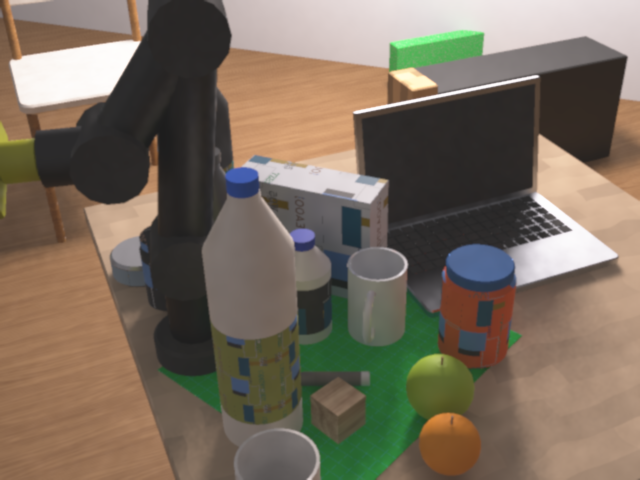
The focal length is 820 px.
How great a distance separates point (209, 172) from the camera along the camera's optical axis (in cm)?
86.8

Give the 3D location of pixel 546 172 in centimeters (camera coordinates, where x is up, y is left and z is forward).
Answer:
(11.3, -37.9, 137.6)

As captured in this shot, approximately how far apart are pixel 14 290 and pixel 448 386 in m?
1.783

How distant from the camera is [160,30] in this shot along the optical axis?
75.3 cm

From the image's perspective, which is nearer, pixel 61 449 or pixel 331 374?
pixel 331 374

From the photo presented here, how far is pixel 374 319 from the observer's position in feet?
3.255

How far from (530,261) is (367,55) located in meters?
2.694

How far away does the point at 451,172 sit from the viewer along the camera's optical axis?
122.2 centimetres

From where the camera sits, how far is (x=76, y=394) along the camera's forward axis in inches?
77.90

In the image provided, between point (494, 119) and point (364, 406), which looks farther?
point (494, 119)

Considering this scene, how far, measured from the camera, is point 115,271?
1.128 meters

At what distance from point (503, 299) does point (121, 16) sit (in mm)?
3608

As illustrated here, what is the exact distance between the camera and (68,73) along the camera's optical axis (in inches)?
97.70

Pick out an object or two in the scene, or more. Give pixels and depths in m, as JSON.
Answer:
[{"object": "bottle", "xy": [253, 313], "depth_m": 0.775}]

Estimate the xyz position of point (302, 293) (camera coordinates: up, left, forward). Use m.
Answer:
(-0.064, 0.021, 0.978)

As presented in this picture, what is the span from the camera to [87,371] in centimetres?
204.6

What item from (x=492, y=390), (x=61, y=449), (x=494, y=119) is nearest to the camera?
(x=492, y=390)

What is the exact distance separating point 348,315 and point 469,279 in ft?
0.599
